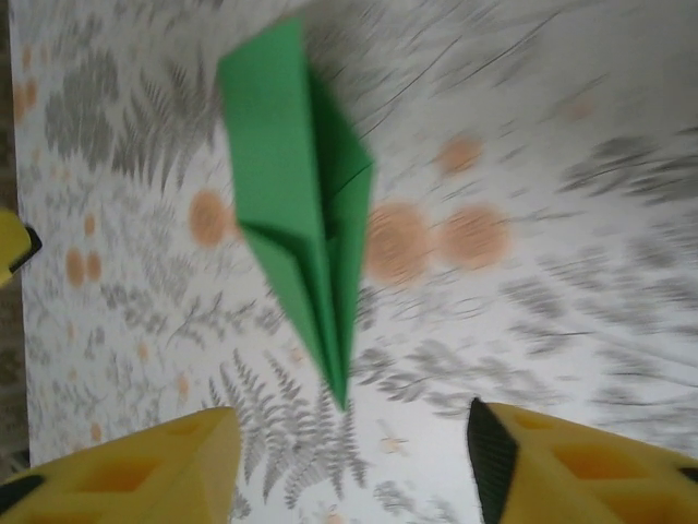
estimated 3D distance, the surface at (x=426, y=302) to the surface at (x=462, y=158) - 69 millimetres
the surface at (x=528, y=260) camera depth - 177 millimetres
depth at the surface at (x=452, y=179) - 193 millimetres
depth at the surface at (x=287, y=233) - 229 millimetres
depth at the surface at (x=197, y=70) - 292 millimetres
